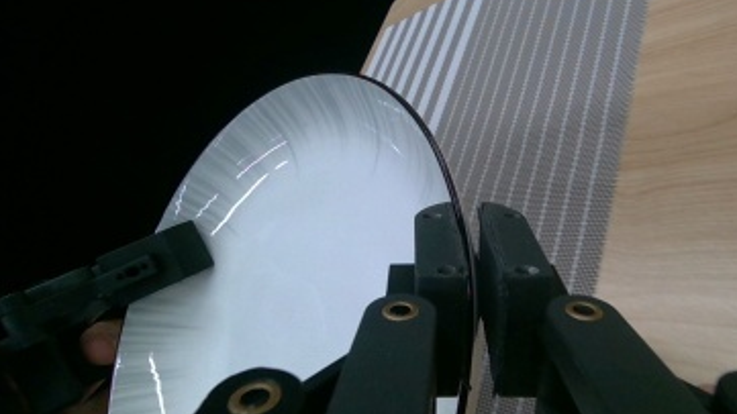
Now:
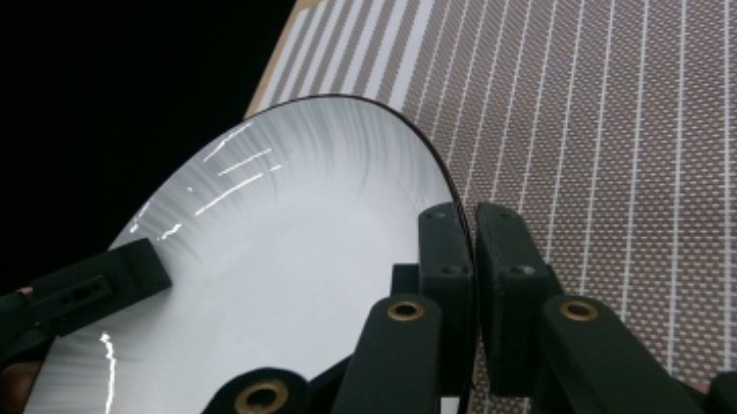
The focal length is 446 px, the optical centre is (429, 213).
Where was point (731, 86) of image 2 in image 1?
[615, 68]
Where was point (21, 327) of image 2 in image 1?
moved
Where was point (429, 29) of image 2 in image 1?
[468, 44]
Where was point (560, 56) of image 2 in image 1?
[539, 56]
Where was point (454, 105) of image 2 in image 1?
[479, 87]
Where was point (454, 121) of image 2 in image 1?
[478, 96]
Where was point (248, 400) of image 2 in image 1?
on the gripper
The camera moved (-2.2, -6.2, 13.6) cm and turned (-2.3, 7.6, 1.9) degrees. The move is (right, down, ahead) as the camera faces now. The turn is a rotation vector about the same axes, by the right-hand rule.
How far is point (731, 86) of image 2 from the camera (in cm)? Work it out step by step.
Same point in image 1: (615, 68)
Lens distortion: small
Corrected for the turn = (615, 68) rotated by (2.3, -7.6, -1.9) degrees = (546, 50)
Parallax in x = 546 − 731 = -185 px
Pixels from centre = 546 − 429 = 117 px
Depth = (focal length × move right − pixels from centre × move ahead) / parallax = (446 × (-2.2) − 117 × 13.6) / (-185) = (-981.2 − 1591.2) / (-185) = -2572.4 / (-185) = 13.9 cm
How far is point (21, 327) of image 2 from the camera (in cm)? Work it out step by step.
Same point in image 1: it moved, so can't triangulate
Depth by eye ≈ 14.8 cm
